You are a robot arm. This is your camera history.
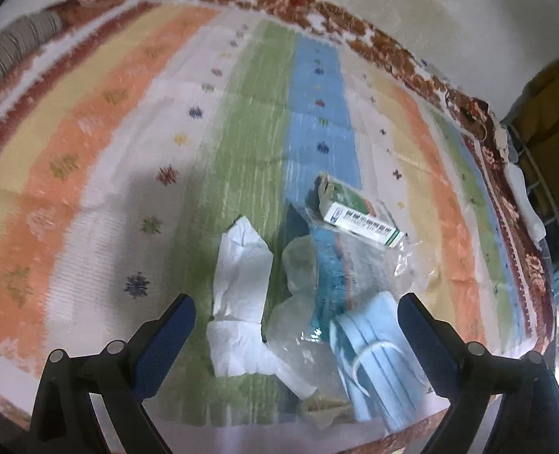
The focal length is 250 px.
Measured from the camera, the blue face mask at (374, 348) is 13.1 cm away.
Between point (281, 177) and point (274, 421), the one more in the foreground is point (274, 421).
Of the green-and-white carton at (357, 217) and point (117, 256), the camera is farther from the green-and-white carton at (357, 217).
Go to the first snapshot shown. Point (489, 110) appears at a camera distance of 85.1 cm.
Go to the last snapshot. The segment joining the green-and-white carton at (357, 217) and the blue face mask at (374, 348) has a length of 15.7 cm.
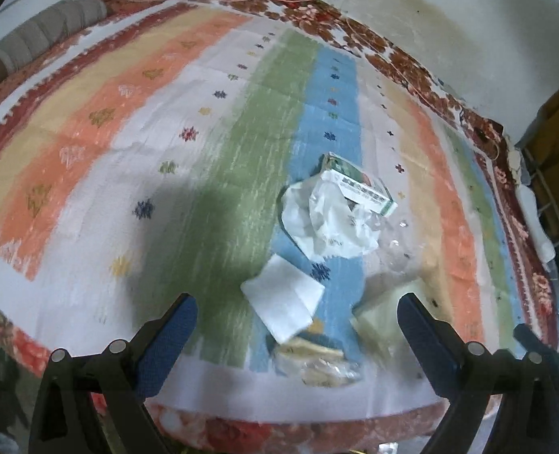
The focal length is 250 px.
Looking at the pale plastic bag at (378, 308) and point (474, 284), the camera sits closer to the pale plastic bag at (378, 308).
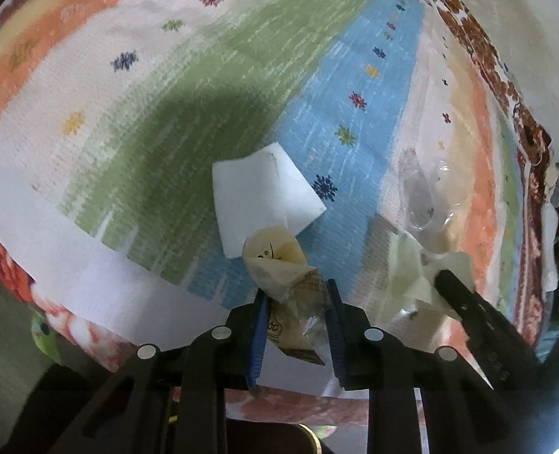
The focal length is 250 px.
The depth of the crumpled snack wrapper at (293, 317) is 10.9 cm.
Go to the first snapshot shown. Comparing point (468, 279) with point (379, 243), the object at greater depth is point (468, 279).
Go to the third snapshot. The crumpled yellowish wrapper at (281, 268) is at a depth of 10.4 cm.
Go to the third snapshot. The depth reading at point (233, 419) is 16.1 cm.
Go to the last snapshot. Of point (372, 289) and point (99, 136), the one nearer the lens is point (99, 136).
